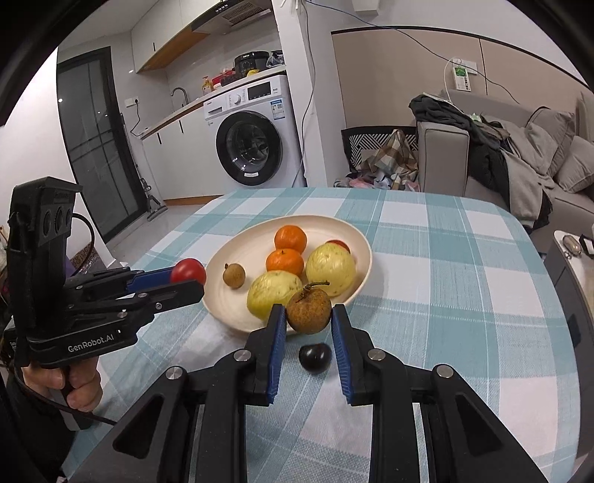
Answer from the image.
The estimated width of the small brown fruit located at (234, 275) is 3cm.
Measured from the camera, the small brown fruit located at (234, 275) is 25cm away.
